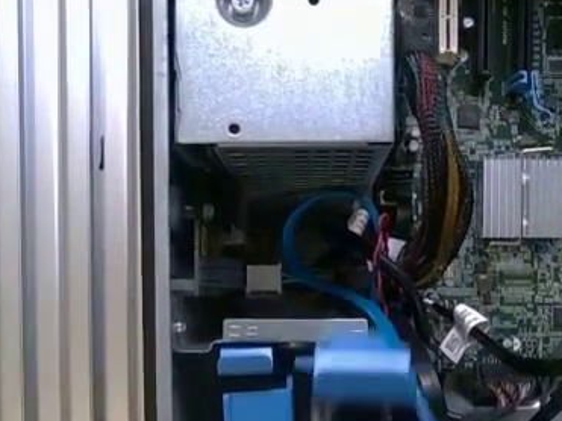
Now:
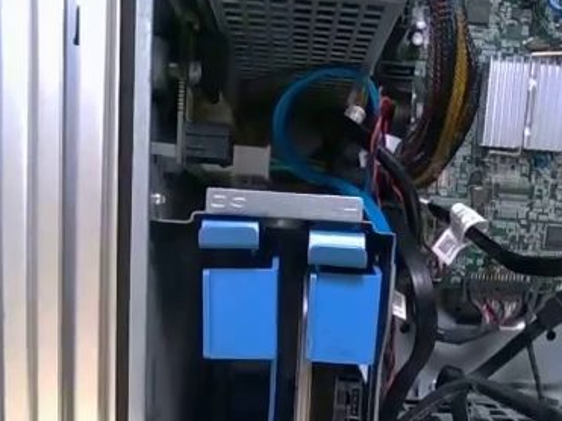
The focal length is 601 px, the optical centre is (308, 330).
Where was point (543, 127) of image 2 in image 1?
[539, 217]
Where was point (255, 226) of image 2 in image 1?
[268, 352]
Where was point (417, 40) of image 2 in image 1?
[413, 147]
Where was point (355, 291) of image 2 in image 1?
hidden
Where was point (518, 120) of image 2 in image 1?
[515, 212]
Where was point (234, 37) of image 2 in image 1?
[242, 175]
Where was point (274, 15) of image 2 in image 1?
[277, 160]
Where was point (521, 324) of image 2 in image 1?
[537, 404]
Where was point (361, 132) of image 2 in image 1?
[364, 244]
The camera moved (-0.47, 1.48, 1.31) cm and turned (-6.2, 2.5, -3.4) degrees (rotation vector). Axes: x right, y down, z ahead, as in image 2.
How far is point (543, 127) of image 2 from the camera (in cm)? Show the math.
Same point in image 1: (539, 217)
Lens distortion: small
Corrected for the turn = (539, 217) rotated by (6.2, -2.5, 3.4) degrees = (523, 164)
Disparity in y = 164 - 127 = 37 px
Pixels from centre = 164 - 330 = -166 px
Depth = (focal length * move down - pixels from centre * move ahead) / disparity = (601 * 1.48 - (-166) * 1.31) / 37 = (889.48 - (-217.46)) / 37 = 1106.94 / 37 = 29.9 cm
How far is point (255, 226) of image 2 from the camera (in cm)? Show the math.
Same point in image 1: (268, 352)
Lens distortion: small
Corrected for the turn = (268, 352) rotated by (6.2, -2.5, 3.4) degrees = (242, 284)
Disparity in y = 284 - 226 = 58 px
Pixels from centre = 284 - 330 = -46 px
Depth = (focal length * move down - pixels from centre * move ahead) / disparity = (601 * 1.48 - (-46) * 1.31) / 58 = (889.48 - (-60.26)) / 58 = 949.74 / 58 = 16.4 cm
